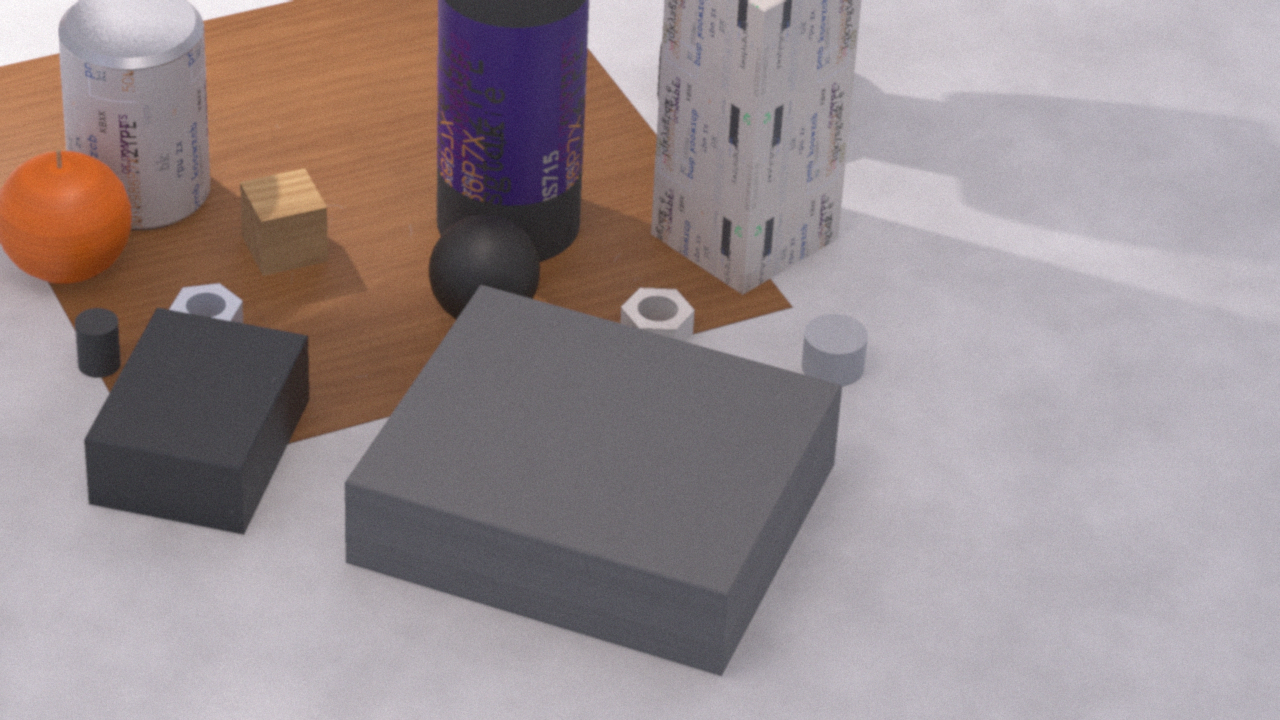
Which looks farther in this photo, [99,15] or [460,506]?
[99,15]

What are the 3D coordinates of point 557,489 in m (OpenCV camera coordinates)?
(-0.038, 0.060, 1.684)

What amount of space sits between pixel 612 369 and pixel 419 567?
140mm

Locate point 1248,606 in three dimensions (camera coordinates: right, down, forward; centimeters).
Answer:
(28.8, 11.6, 172.0)

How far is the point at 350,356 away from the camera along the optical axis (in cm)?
183.3

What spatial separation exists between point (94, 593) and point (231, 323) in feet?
0.536

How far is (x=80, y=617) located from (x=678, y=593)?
278 mm

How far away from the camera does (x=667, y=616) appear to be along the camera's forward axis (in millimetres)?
1657

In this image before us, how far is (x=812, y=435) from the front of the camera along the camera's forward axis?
172.1 cm

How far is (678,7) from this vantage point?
1820mm

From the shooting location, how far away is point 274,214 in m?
1.863

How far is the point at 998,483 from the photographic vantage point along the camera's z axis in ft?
5.841

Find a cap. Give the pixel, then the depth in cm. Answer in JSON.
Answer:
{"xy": [97, 343], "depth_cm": 179.7}

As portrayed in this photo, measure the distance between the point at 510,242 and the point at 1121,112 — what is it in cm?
39.7

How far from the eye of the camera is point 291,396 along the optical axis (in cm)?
176.8

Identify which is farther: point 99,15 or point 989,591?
point 99,15

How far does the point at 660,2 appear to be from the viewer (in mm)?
2090

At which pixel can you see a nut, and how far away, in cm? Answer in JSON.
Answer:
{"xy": [659, 313], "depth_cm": 186.1}
